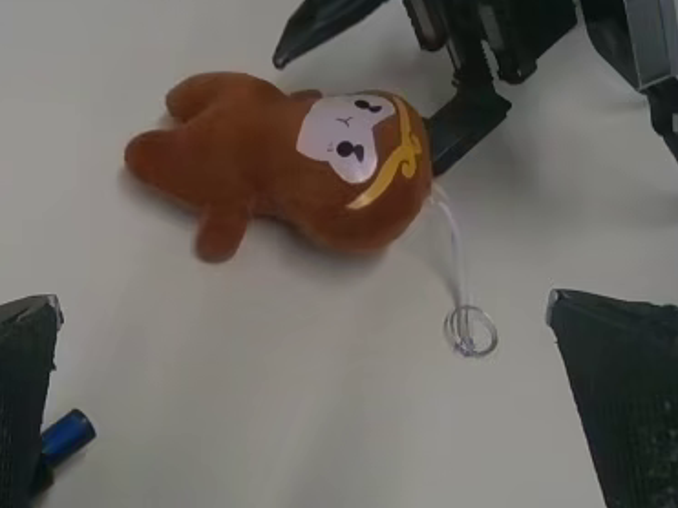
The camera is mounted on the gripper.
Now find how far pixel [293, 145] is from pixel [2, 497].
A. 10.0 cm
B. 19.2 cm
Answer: B.
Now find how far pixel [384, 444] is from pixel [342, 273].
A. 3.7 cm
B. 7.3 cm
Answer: B.
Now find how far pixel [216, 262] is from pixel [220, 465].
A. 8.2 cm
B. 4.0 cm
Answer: A.
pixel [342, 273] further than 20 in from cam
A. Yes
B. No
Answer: B.
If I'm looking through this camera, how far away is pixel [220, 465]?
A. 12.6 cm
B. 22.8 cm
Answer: B.
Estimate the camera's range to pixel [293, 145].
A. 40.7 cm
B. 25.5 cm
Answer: B.
